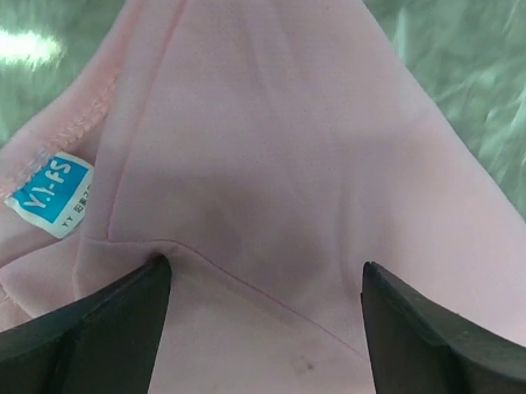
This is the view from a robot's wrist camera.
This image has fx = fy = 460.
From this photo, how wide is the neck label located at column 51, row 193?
2.4 cm.

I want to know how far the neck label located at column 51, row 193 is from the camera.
13.1 cm.

